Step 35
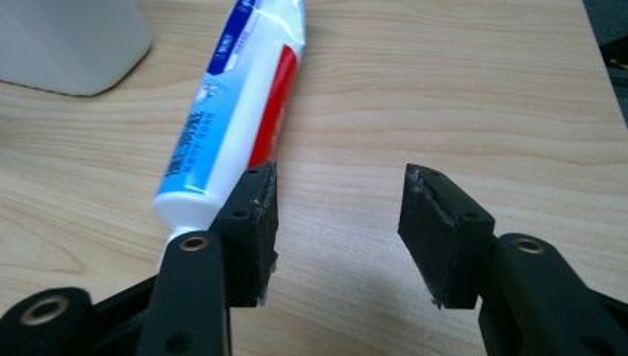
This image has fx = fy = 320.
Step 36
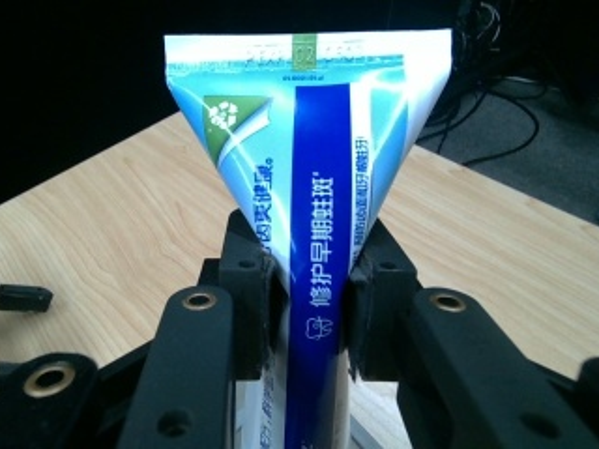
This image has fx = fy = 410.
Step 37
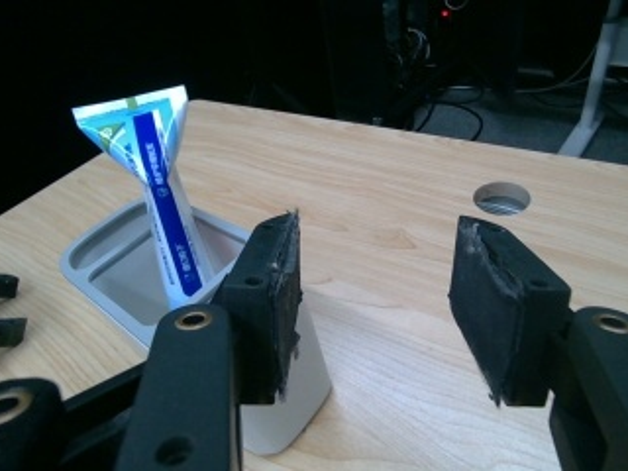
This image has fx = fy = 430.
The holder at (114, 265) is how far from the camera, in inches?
Around 10.0 inches.

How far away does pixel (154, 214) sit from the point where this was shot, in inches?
Around 8.9 inches.

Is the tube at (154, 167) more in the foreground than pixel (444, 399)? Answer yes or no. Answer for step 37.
Yes.

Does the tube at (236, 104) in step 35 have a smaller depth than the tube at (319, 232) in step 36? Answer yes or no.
No.

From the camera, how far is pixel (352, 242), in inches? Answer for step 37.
Around 15.0 inches.

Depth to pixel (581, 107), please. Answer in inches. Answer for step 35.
Around 6.8 inches.

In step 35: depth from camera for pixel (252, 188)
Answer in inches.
Around 3.4 inches.

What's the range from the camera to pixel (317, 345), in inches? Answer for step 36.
Around 3.3 inches.

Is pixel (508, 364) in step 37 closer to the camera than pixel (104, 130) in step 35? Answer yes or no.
Yes.

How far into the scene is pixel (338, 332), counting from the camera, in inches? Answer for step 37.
Around 12.4 inches.

